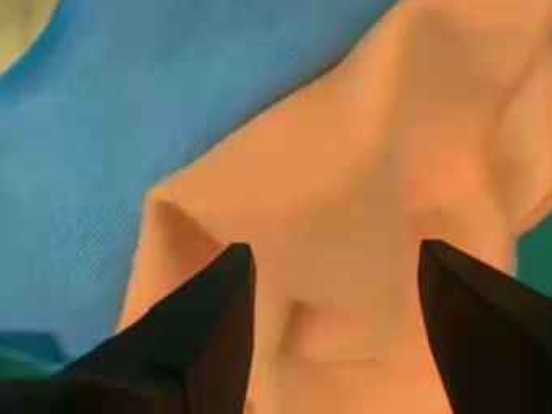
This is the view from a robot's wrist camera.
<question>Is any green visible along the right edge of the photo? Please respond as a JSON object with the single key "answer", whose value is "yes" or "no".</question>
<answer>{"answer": "yes"}</answer>
<question>Is the blue towel located at 59,137 in excess of 10 inches from the lens?</question>
<answer>nope</answer>
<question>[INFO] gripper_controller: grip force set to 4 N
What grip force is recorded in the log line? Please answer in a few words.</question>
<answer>4 N</answer>
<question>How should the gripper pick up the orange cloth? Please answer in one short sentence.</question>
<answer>Pinch a raised fold gently and lift it slowly.</answer>
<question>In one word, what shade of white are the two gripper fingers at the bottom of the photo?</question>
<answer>Black</answer>
